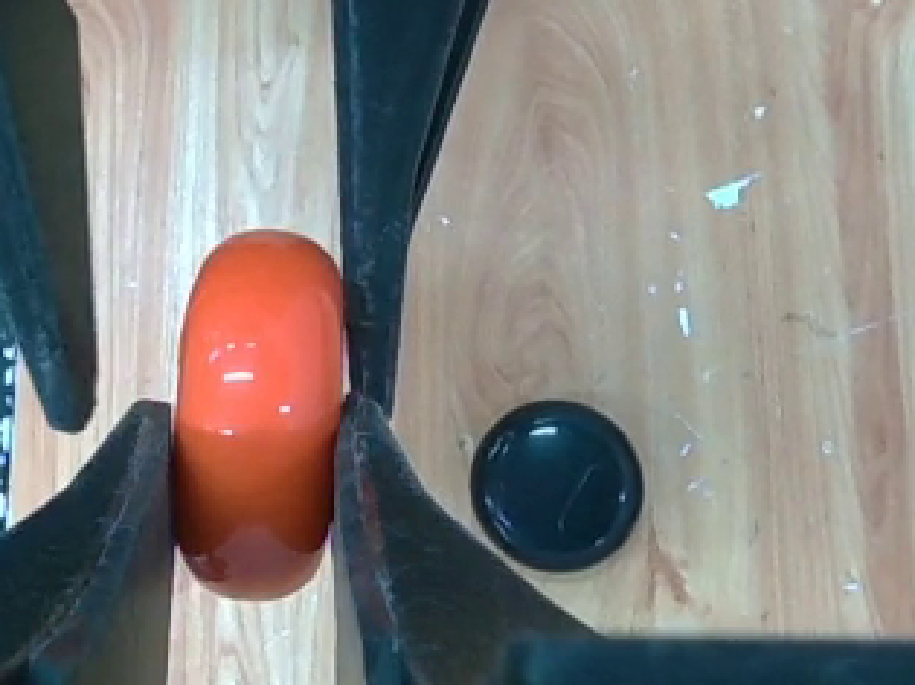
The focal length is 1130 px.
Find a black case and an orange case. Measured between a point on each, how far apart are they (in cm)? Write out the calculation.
Black case: pixel (559, 483), depth ≈ 32.0 cm
Orange case: pixel (259, 407), depth ≈ 13.0 cm
Difference in the image plane ≈ 8.7 cm
Depth difference = 32.0 − 13.0 = 19.0 cm
Straight-line distance = √(difference in the image plane² + depth difference²) = √(8.7² + 19.0²) = 20.9 cm
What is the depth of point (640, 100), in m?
0.36
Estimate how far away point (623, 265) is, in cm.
34.7
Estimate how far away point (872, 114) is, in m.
0.34
